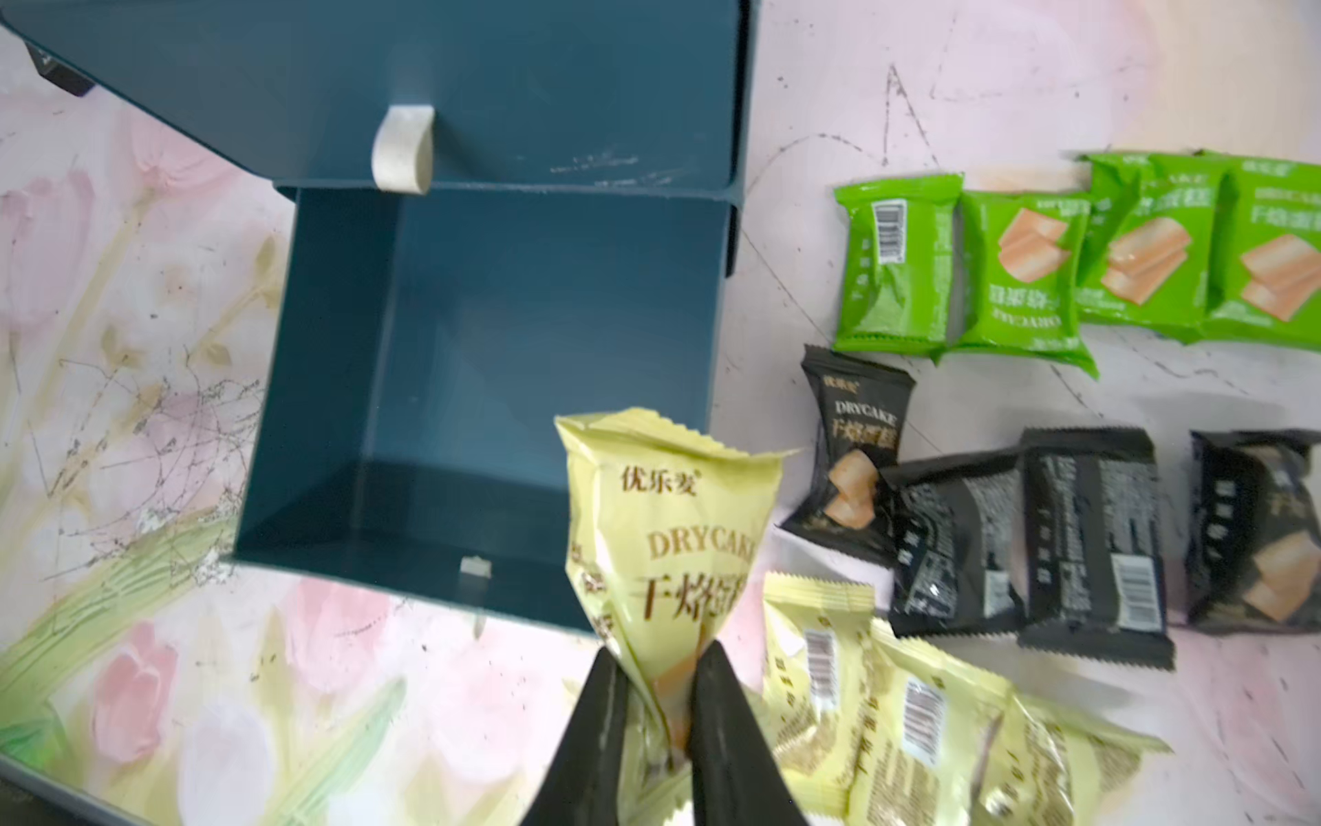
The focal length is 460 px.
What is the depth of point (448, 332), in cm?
24.7
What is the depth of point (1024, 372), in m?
0.21
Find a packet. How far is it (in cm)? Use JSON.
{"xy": [901, 210], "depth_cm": 20.4}
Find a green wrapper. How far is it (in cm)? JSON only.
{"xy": [1020, 230], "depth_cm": 19.8}
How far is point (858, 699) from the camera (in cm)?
18.2
